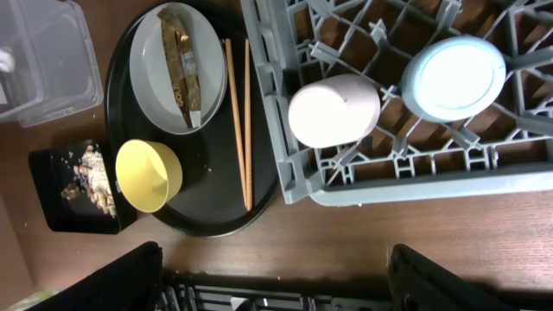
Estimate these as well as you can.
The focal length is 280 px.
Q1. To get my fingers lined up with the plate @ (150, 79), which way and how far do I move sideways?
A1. Left 207 mm

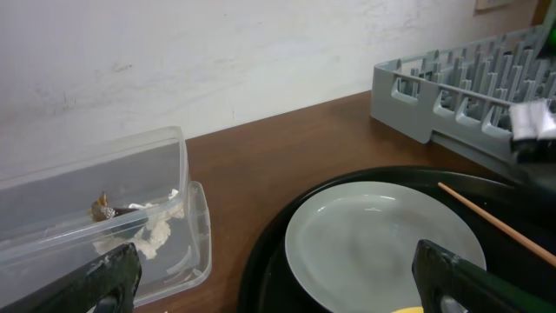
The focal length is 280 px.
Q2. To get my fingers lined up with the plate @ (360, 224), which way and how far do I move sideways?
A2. Right 97 mm

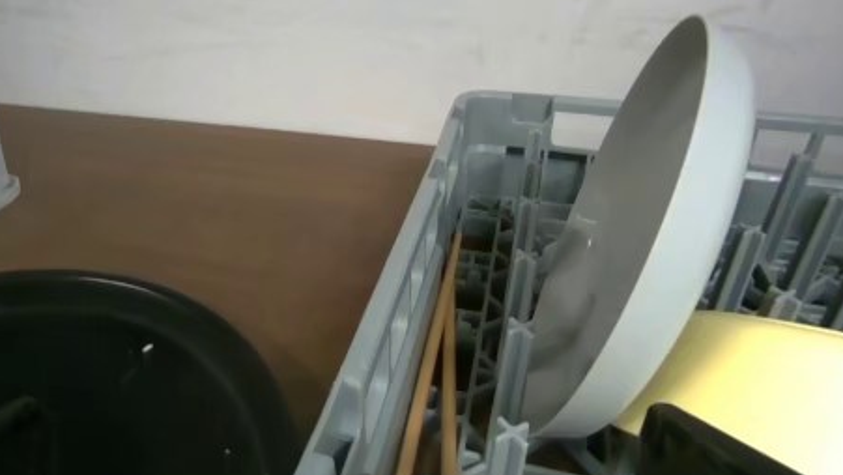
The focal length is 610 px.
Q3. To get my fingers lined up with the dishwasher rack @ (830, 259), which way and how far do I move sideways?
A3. Right 305 mm

